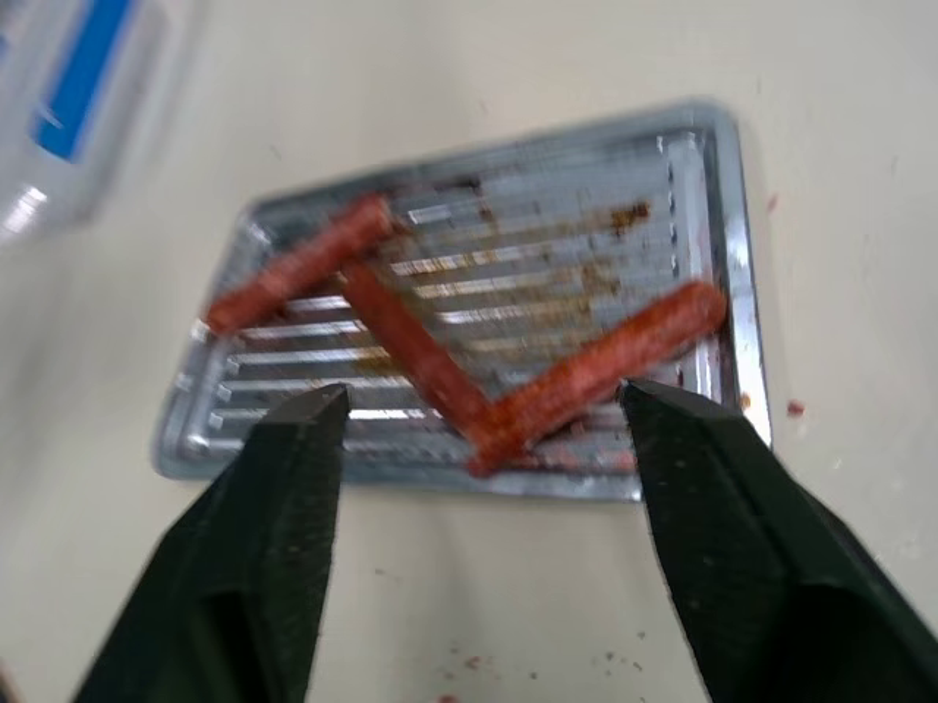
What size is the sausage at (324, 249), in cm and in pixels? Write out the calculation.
Real size ≈ 9.5 cm
Edges: (210, 326), (388, 208)
Size in the image = √((388 - 210)² + (326 - 208)²) = 214 px
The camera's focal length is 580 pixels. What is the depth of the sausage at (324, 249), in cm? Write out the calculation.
Distance from the camera = focal length × real size / size in the image = 580 × 9.5 / 214 = 25.7 cm
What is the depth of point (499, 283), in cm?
22.6
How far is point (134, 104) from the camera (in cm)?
39.5
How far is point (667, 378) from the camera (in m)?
0.186
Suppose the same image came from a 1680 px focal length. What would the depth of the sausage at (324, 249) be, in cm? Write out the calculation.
Distance from the camera = focal length × real size / size in the image = 1680 × 9.5 / 214 = 74.6 cm
